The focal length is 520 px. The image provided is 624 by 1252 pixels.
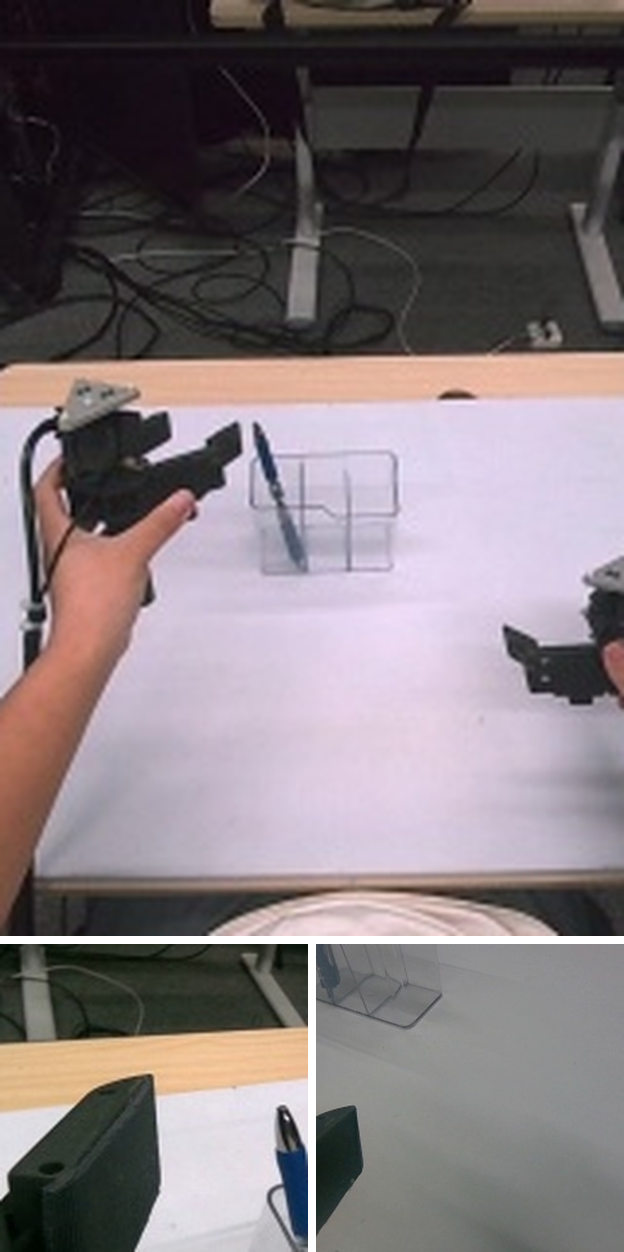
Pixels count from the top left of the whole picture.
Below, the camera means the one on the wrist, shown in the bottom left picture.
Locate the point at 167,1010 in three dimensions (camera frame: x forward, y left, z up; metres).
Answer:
(1.617, -0.045, 0.264)

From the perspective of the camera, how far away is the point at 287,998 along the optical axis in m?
1.754

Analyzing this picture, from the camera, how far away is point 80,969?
5.628ft

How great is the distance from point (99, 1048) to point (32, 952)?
124.8cm

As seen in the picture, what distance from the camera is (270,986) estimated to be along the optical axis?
1.748m

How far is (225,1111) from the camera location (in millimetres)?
378

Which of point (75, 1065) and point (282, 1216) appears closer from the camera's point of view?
point (282, 1216)

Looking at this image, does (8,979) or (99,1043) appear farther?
(8,979)

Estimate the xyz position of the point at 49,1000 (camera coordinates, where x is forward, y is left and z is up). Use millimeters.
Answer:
(1564, 273, 268)

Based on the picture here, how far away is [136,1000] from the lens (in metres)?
1.644

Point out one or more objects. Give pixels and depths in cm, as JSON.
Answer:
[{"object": "pen", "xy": [299, 1185], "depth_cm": 18.6}]

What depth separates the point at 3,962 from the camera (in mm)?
1719

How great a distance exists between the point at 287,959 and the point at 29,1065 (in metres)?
1.733

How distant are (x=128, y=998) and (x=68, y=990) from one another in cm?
16.8

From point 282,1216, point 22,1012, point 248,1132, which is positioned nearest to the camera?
point 282,1216

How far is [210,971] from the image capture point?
1823mm

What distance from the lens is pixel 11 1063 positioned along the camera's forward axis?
0.429 metres

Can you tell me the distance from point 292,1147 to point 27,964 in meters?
1.546
